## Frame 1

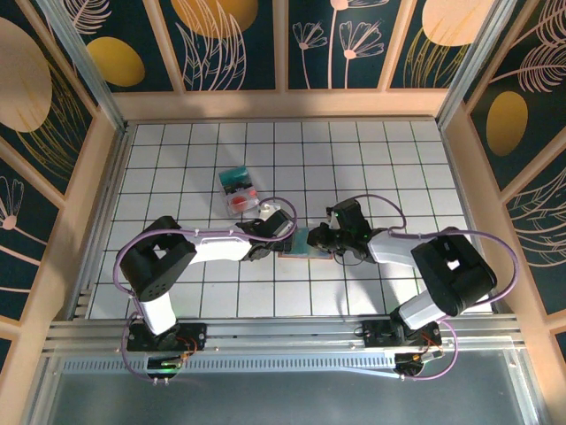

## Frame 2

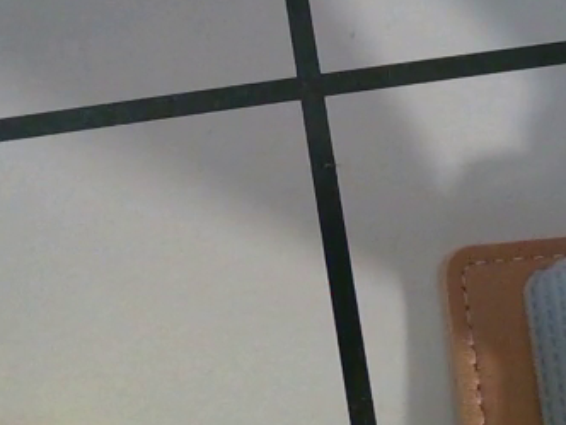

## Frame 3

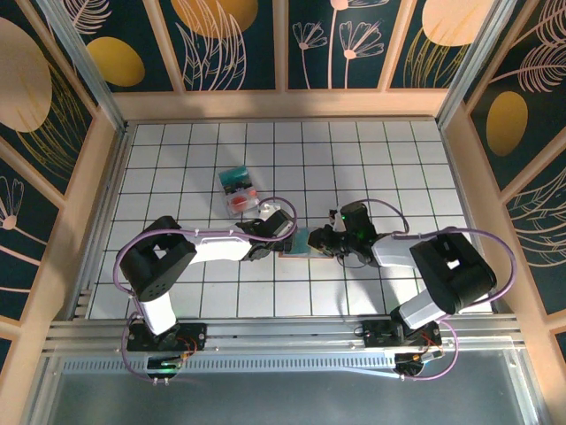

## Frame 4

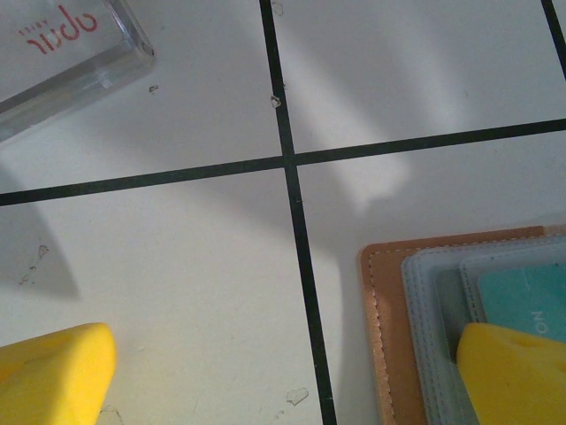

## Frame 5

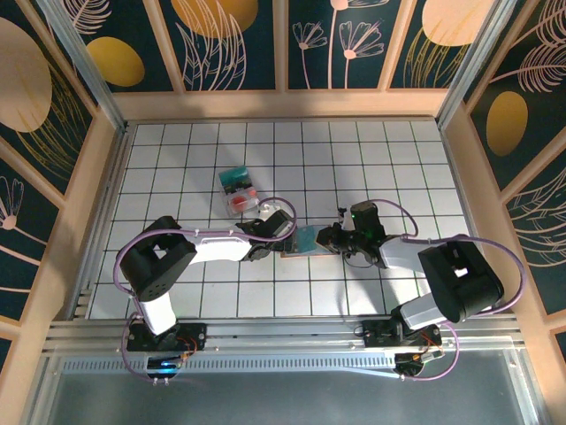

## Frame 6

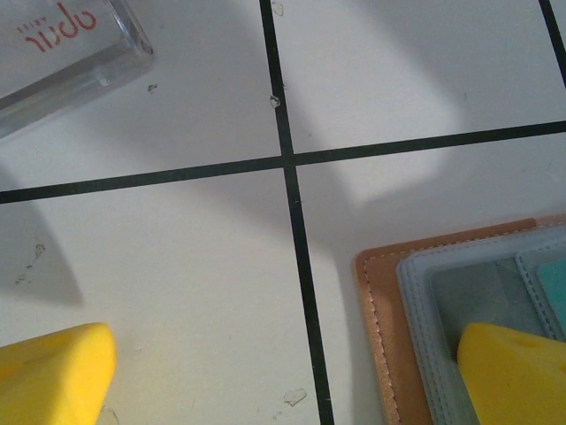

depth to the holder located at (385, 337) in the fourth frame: 10.2 cm
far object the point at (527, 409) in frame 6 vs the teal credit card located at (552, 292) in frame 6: the teal credit card located at (552, 292) in frame 6
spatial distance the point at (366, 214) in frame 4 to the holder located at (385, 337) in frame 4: 3.7 cm
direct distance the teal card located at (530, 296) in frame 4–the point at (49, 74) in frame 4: 15.4 cm
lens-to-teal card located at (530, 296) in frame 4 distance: 9.3 cm
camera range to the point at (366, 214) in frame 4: 10.9 cm
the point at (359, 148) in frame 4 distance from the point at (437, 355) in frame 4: 6.6 cm
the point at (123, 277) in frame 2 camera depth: 10.8 cm
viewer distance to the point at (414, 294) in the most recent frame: 10.2 cm
